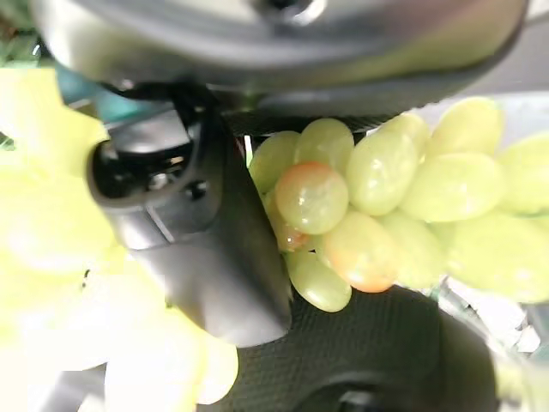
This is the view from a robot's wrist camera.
**Distance from the surface at (150, 153) to the surface at (155, 255)?**
Looks like 1 inch.

**What's the as-the-crow-flies distance from the surface at (539, 246) to the surface at (249, 90)?**
Estimated: 4 inches.

**Please verify whether the lens is less than 4 inches from the surface at (249, 90). Reply YES or NO.**
YES

